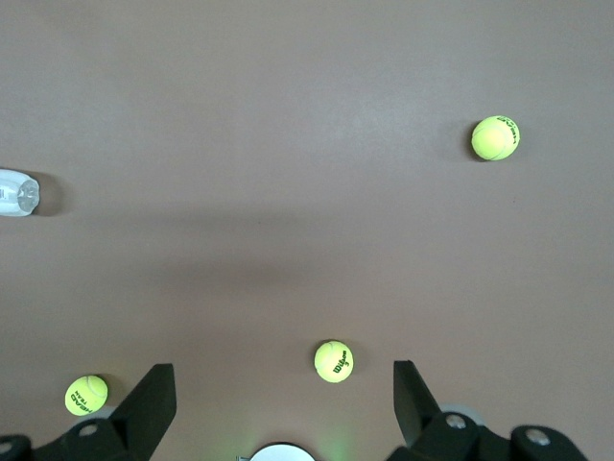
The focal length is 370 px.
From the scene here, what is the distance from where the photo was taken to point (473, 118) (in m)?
0.60

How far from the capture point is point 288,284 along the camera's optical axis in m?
0.66

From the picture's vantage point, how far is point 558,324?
66.2cm

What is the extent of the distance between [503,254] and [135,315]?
0.67 metres

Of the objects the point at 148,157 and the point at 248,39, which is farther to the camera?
the point at 148,157

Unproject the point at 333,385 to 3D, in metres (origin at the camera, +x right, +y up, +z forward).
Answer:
(0.045, -0.290, 0.699)

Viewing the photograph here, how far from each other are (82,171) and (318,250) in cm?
43.0

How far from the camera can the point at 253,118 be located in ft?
2.00

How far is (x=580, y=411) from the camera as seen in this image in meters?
0.69

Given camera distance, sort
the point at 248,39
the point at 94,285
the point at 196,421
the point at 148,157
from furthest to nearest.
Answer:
the point at 196,421, the point at 94,285, the point at 148,157, the point at 248,39

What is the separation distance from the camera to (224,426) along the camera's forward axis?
2.370ft

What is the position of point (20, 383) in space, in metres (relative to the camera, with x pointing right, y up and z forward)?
(-0.562, -0.295, 0.717)

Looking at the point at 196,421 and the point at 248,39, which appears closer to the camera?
the point at 248,39

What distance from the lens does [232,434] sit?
2.377ft

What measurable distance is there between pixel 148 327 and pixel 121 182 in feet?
0.88

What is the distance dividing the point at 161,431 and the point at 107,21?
2.189 ft

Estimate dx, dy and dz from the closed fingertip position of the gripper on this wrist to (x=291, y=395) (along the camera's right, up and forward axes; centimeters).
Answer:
(-2.4, -25.1, 54.1)

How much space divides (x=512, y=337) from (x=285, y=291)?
42.1 cm

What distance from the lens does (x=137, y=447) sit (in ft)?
0.40

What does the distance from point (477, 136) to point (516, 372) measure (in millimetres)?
440

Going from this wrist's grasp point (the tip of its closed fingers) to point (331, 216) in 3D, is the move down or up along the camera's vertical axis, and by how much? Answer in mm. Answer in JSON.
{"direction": "up", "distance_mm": 86}

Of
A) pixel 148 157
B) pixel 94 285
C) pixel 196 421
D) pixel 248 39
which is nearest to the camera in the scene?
pixel 248 39

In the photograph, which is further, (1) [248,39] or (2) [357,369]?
(2) [357,369]

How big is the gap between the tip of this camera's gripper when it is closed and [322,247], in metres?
0.49

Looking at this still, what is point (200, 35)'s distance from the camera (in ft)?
1.93

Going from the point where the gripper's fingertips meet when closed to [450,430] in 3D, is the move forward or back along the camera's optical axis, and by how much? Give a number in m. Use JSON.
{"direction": "back", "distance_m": 0.063}

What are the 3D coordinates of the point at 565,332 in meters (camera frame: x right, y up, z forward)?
(0.463, -0.182, 0.665)
